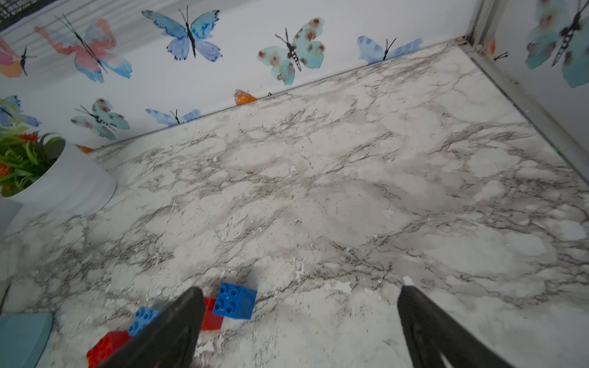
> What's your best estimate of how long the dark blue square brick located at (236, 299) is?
45mm
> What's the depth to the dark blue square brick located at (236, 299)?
239mm
